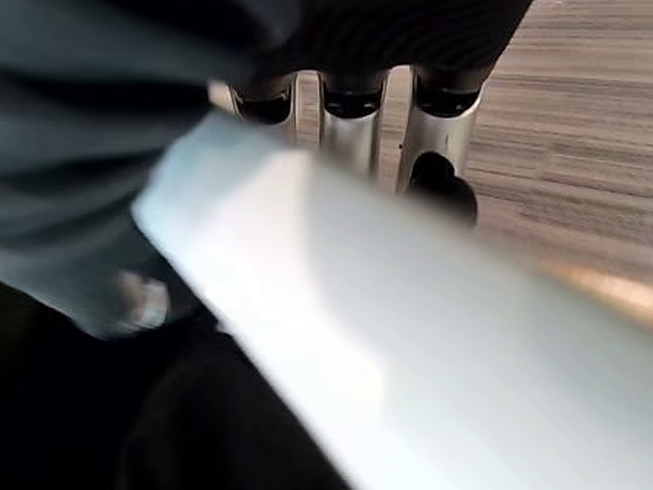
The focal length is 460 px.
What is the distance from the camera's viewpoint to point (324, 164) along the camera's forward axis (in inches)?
2.96

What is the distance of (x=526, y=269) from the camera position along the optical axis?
0.203 ft

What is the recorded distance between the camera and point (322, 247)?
2.79 inches

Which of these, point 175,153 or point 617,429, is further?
point 175,153

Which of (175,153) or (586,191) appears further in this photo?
(586,191)

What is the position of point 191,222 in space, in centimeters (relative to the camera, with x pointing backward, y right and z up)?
(-7.9, -2.3, 0.4)

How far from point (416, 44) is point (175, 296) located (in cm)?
7.1

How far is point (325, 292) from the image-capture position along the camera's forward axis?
68mm

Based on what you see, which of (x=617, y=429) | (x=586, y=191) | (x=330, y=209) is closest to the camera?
(x=617, y=429)

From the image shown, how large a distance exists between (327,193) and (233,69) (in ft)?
0.07

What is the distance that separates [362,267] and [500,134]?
705 mm

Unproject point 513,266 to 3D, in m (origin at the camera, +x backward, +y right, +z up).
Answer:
(-0.062, 0.025, -0.003)

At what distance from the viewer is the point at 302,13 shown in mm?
66

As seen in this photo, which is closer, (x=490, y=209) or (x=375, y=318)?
(x=375, y=318)

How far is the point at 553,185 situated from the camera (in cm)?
64.1

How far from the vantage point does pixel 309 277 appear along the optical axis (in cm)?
7.0

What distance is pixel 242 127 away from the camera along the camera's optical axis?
76 mm

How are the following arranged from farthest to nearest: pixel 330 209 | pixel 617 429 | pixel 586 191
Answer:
1. pixel 586 191
2. pixel 330 209
3. pixel 617 429

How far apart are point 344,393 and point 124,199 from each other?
0.152ft

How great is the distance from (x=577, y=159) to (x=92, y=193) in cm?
68.9

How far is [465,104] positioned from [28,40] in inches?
3.72

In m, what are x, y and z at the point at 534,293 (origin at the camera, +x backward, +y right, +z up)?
(-0.059, 0.026, -0.006)

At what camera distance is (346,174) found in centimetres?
7.5
